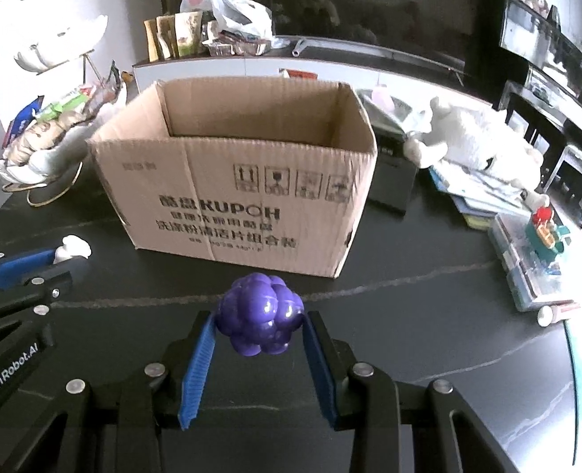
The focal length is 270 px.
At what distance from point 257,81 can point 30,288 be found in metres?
0.28

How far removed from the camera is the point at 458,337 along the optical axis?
241mm

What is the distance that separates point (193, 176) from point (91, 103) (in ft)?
1.10

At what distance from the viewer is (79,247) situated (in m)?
0.12

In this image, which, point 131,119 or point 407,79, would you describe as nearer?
point 131,119

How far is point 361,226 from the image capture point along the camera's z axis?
1.108 feet

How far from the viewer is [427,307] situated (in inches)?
10.44

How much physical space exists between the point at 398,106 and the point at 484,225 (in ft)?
0.74

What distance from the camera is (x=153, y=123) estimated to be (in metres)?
0.27

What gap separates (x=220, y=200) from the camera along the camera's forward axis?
0.21m

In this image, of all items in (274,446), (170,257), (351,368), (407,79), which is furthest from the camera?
(407,79)

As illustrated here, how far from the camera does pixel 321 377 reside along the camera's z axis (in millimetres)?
79

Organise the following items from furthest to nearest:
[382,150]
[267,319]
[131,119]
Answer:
[382,150] > [131,119] > [267,319]

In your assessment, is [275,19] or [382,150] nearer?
[382,150]

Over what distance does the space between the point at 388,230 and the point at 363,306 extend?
0.12m

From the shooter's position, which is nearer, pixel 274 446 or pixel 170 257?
pixel 274 446

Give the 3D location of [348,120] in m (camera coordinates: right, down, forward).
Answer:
(0.058, -0.113, 0.248)

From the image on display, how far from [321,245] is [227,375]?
0.14m

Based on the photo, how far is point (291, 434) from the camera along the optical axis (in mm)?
181

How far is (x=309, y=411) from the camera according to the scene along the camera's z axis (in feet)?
0.64

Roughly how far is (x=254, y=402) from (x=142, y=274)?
0.18 meters

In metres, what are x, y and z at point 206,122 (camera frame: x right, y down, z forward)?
(-0.099, -0.138, 0.299)

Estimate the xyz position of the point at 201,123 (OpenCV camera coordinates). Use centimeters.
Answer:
(-10.6, -13.8, 30.0)
